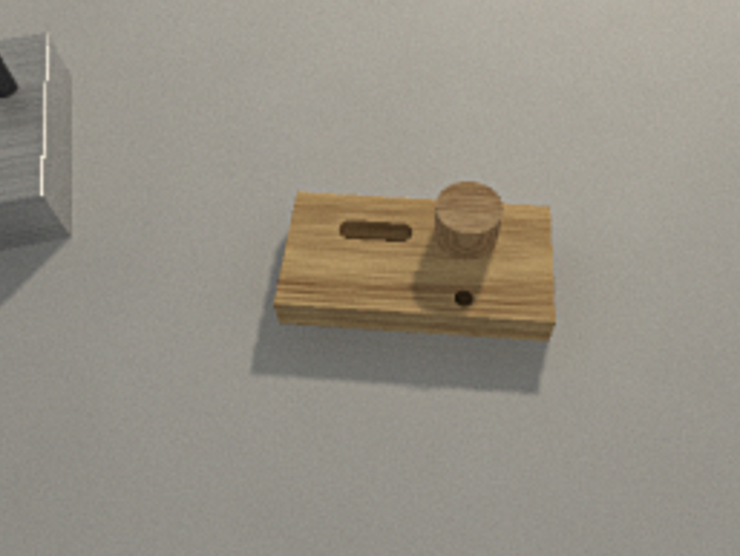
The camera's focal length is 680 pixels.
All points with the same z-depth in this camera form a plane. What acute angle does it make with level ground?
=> 34°.
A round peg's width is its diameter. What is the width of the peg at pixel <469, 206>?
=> 31 mm.
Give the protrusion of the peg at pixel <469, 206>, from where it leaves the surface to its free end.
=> 20 mm.
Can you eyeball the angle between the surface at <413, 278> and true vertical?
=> 90°.
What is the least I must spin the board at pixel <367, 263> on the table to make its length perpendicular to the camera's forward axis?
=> 6°.
